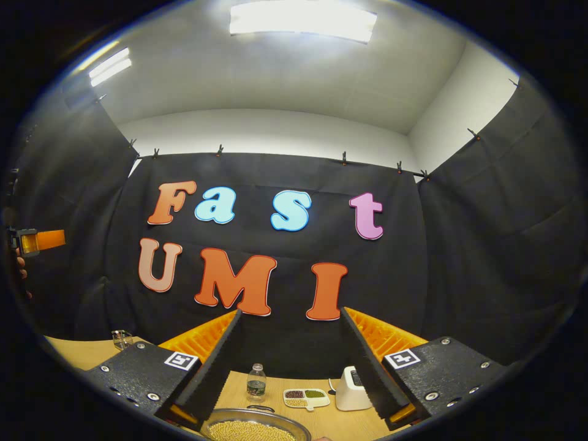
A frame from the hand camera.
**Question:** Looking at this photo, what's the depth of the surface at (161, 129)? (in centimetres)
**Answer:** 196.2 centimetres

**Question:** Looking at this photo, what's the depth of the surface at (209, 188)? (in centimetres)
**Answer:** 87.2 centimetres

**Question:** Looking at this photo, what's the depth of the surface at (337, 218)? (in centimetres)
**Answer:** 79.2 centimetres

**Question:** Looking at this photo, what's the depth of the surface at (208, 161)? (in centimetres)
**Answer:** 95.3 centimetres

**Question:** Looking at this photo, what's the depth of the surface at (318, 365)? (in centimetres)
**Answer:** 61.4 centimetres

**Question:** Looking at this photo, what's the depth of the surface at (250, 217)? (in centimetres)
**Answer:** 80.7 centimetres

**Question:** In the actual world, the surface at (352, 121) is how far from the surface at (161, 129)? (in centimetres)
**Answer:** 266.6 centimetres

